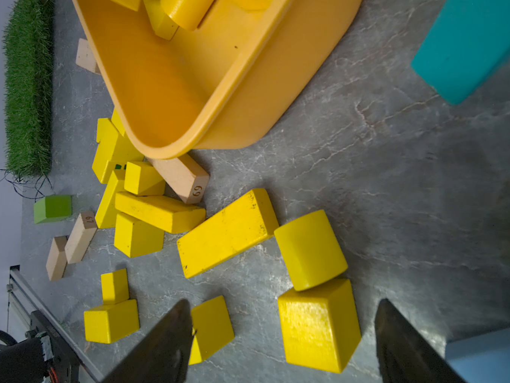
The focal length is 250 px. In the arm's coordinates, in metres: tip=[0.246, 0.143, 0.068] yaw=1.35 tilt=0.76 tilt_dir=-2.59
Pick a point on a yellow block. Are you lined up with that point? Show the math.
Yellow block: at (245, 224)
Where the gripper would land, going straight down: (316, 290)
Offset right in the picture ≈ -0.056 m
Offset up in the picture ≈ 0.023 m
Picture right, in the arm's axes = (cos(yaw), sin(yaw)) = (cos(1.35), sin(1.35)) = (0.219, 0.976)
Picture up, in the arm's axes = (-sin(yaw), cos(yaw)) = (-0.976, 0.219)
Move = offset right × picture right + offset up × picture up = -0.056 × (0.219, 0.976) + 0.023 × (-0.976, 0.219) = (-0.035, -0.050) m
New position = tip + move = (0.246, 0.143) + (-0.035, -0.050) = (0.211, 0.093) m
Distance to move = √((-0.035)² + (-0.050)²) = 0.061 m
Lined up (within 0.02 m)? 0.061 ≥ 0.02, so no
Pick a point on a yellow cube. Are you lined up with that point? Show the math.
Yellow cube: at (315, 260)
Where the gripper would land, going straight down: (316, 290)
Offset right in the picture ≈ -0.002 m
Offset up in the picture ≈ 0.013 m
Picture right, in the arm's axes = (cos(yaw), sin(yaw)) = (cos(1.35), sin(1.35)) = (0.219, 0.976)
Picture up, in the arm's axes = (-sin(yaw), cos(yaw)) = (-0.976, 0.219)
Move = offset right × picture right + offset up × picture up = -0.002 × (0.219, 0.976) + 0.013 × (-0.976, 0.219) = (-0.013, 0.001) m
New position = tip + move = (0.246, 0.143) + (-0.013, 0.001) = (0.233, 0.144) m
Distance to move = √((-0.013)² + 0.001²) = 0.013 m
Lined up (within 0.02 m)? 0.013 < 0.02, so yes
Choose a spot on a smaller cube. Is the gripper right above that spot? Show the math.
Smaller cube: at (111, 321)
Where the gripper would land, going straight down: (316, 290)
Offset right in the picture ≈ -0.219 m
Offset up in the picture ≈ -0.076 m
Picture right, in the arm's axes = (cos(yaw), sin(yaw)) = (cos(1.35), sin(1.35)) = (0.219, 0.976)
Picture up, in the arm's axes = (-sin(yaw), cos(yaw)) = (-0.976, 0.219)
Move = offset right × picture right + offset up × picture up = -0.219 × (0.219, 0.976) + (-0.076) × (-0.976, 0.219) = (0.026, -0.230) m
New position = tip + move = (0.246, 0.143) + (0.026, -0.230) = (0.272, -0.087) m
Distance to move = √(0.026² + (-0.230)²) = 0.231 m
Lined up (within 0.02 m)? 0.231 ≥ 0.02, so no
